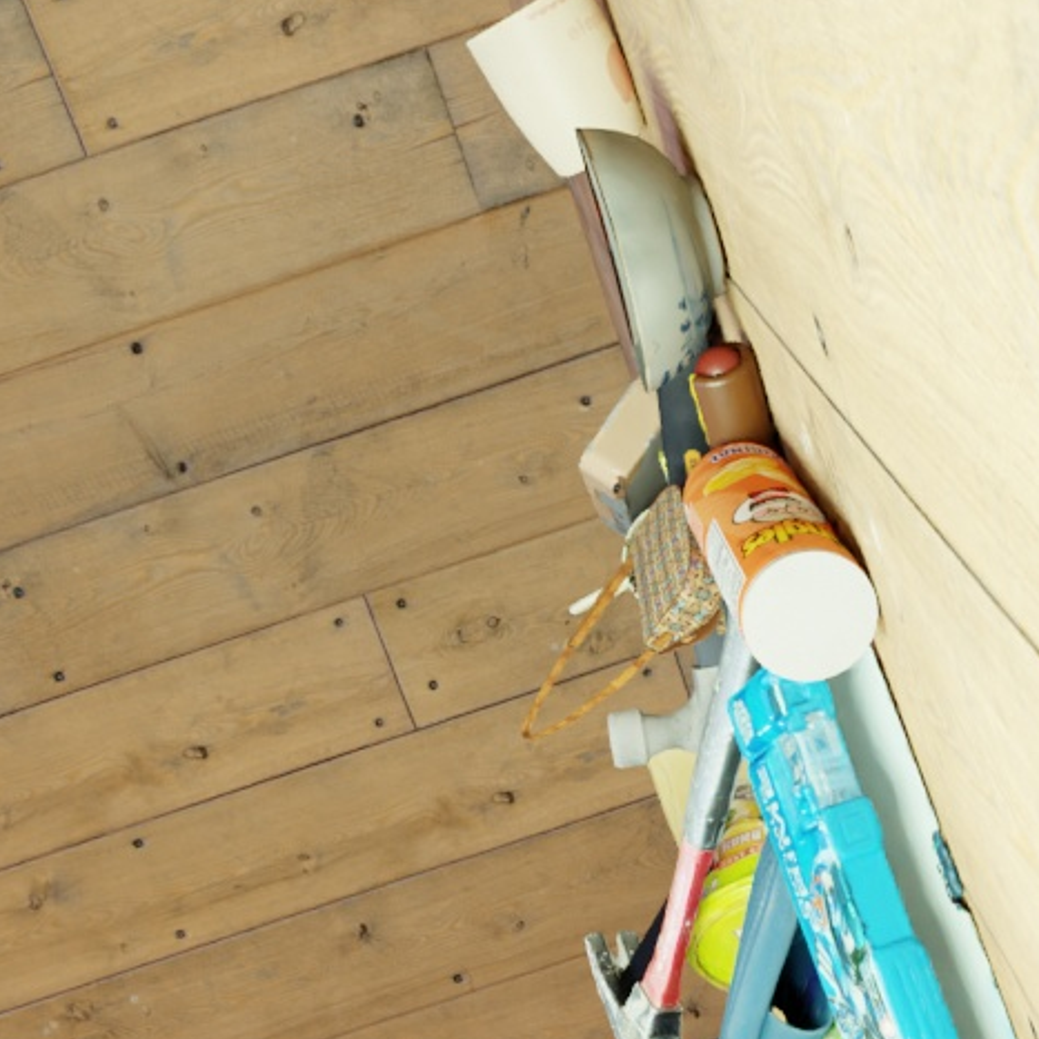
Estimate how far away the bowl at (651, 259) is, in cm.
109.3
